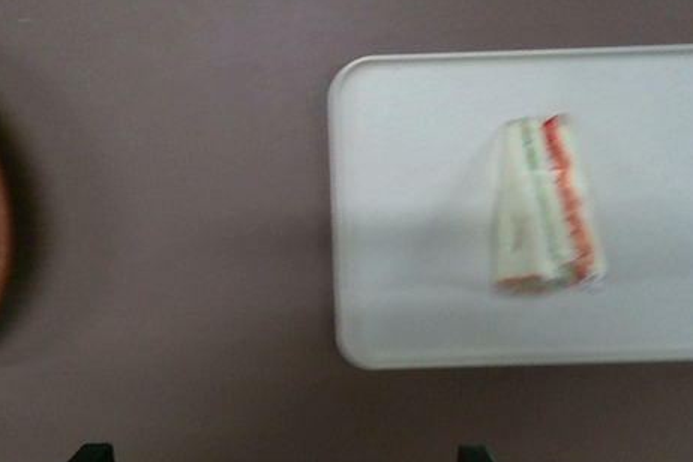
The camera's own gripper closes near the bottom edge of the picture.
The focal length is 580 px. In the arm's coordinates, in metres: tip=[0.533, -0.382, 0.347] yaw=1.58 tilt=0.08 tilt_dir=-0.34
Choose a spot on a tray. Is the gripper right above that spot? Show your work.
Tray: at (420, 200)
Spot straight below the gripper: (327, 233)
Error right in the image ~ 0.078 m
Error up in the image ~ 0.027 m
Image right, in the arm's axes = (cos(yaw), sin(yaw)) = (cos(1.58), sin(1.58)) = (-0.009, 1.000)
Image up, in the arm's axes = (-sin(yaw), cos(yaw)) = (-1.000, -0.009)
Move = error right * image right + error up * image up = 0.078 * (-0.009, 1.000) + 0.027 * (-1.000, -0.009) = (-0.028, 0.078) m
New position = tip + move = (0.533, -0.382) + (-0.028, 0.078) = (0.505, -0.304) m
Length of the move = sqrt((-0.028)**2 + 0.078**2) = 0.083 m
Lined up (within 0.02 m)? 0.083 >= 0.02, so no
